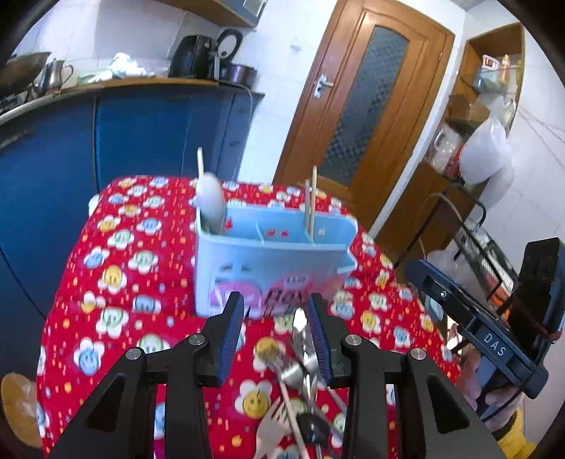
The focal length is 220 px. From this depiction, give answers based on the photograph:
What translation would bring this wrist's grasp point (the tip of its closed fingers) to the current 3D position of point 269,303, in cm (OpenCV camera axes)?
(-0.9, 3.3, 10.2)

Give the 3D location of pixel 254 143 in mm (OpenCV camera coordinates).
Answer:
(-177, -747, 1526)

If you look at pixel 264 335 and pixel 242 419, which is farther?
pixel 264 335

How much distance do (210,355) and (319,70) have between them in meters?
1.59

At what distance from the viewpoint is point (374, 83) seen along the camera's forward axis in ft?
3.46

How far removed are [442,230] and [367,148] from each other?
851 millimetres

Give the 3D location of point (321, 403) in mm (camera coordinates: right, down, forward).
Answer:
(45, 166, 177)

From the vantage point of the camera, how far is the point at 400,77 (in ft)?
3.17

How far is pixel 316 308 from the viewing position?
0.10 metres

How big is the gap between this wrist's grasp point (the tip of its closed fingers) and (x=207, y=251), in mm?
77

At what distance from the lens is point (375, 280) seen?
387 mm

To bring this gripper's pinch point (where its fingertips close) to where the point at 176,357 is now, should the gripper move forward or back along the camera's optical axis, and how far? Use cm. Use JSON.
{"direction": "back", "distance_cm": 6.4}

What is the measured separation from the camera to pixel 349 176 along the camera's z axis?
4.870ft

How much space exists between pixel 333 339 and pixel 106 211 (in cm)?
38.2

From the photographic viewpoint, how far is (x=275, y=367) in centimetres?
19.6

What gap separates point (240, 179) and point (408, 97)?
144.8 centimetres

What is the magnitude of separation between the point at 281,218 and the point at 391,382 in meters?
0.20

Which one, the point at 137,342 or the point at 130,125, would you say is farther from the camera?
the point at 130,125

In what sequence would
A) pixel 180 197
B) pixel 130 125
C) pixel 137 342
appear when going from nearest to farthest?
pixel 137 342, pixel 180 197, pixel 130 125

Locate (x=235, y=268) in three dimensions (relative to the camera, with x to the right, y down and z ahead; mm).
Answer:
(-37, 23, 189)

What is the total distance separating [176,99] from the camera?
62.8cm

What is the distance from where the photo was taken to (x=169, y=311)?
8.77 inches

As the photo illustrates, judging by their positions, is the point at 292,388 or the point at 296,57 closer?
the point at 292,388

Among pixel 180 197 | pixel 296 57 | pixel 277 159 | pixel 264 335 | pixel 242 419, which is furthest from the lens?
pixel 277 159

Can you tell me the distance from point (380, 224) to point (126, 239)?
1.60 m

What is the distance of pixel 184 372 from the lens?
5.9 cm

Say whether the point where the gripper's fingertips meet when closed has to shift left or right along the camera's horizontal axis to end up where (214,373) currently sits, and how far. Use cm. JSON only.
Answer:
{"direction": "left", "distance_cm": 2.2}
